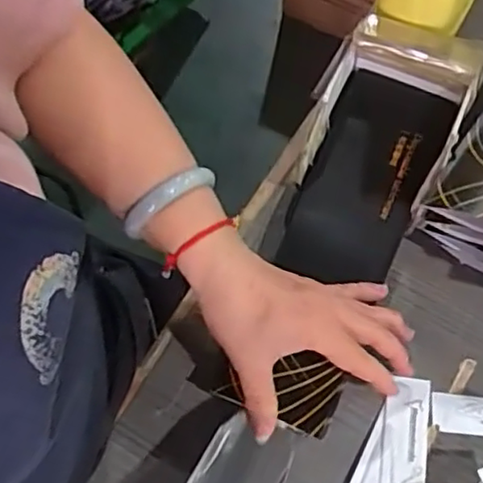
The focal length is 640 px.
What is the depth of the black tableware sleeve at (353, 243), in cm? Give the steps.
Edge pixels: (419, 88), (281, 420)
True size ≈ 26.9 cm
Size in the image = √((419 - 281)² + (420 - 88)²) = 360 px
Depth = focal length × true size / size in the image = 640 × 26.9 / 360 = 47.8 cm
